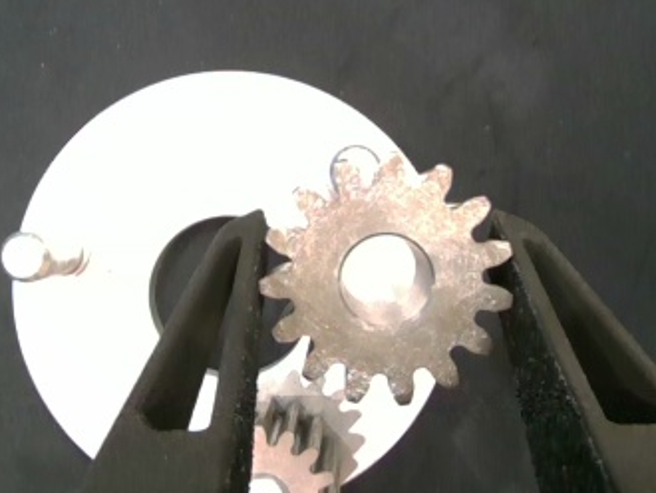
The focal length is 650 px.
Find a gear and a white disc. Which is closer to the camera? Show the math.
Gear: at (384, 289), depth ~ 10.9 cm
White disc: at (203, 150), depth ~ 19.8 cm
Compare the depths: 10.9 < 19.8
Answer: gear
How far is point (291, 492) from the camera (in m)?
0.172
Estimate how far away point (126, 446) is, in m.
0.073
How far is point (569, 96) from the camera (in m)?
0.195
